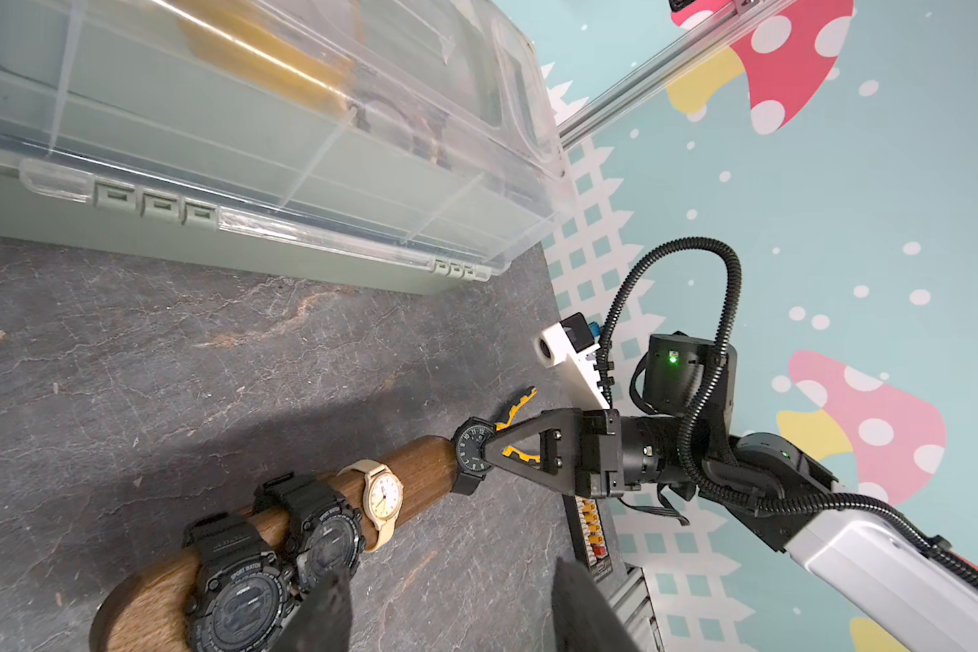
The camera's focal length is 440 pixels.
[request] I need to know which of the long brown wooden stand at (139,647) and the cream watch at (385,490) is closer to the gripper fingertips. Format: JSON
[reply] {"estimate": "long brown wooden stand"}
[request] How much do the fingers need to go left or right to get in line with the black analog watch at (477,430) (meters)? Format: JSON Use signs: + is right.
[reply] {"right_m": 0.024}
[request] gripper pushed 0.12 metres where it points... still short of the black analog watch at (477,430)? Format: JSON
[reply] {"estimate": true}
